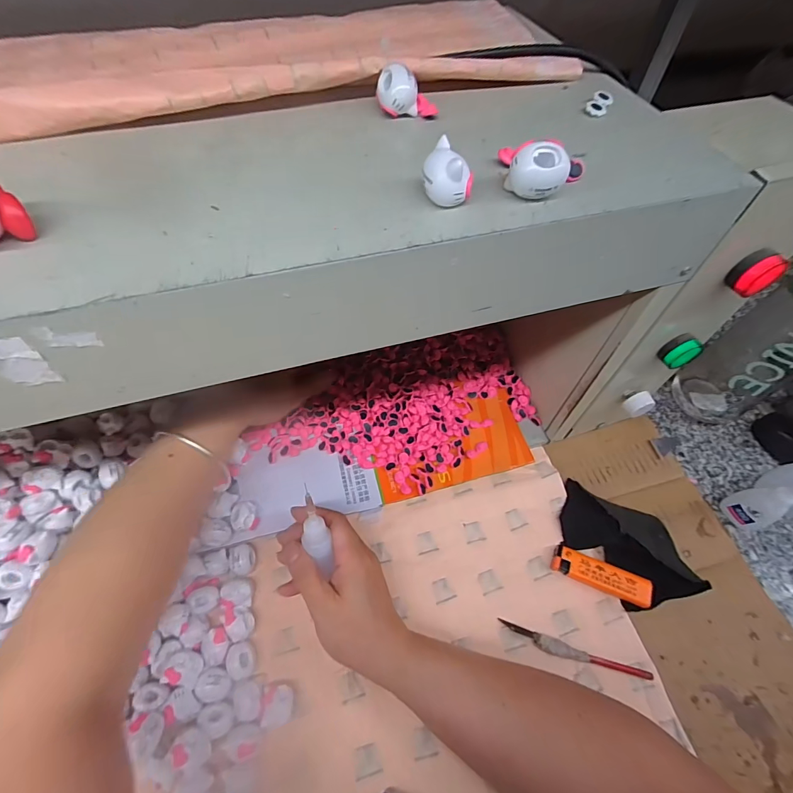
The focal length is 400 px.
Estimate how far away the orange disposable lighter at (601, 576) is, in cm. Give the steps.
Edge pixels: (553, 555), (652, 597)
Real size parallel to the image plane: about 9.5 cm
Size in pixels = sqrt((652 - 553)^2 + (597 - 555)^2) = 108 px
Depth = focal length * real size / size in pixels = 400 * 9.5 / 108 = 35.2 cm
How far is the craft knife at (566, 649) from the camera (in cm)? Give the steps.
Edge pixels: (501, 623), (654, 679)
Real size parallel to the image plane: about 13.1 cm
Size in pixels = sqrt((654 - 501)^2 + (679 - 623)^2) = 163 px
Depth = focal length * real size / size in pixels = 400 * 13.1 / 163 = 32.1 cm
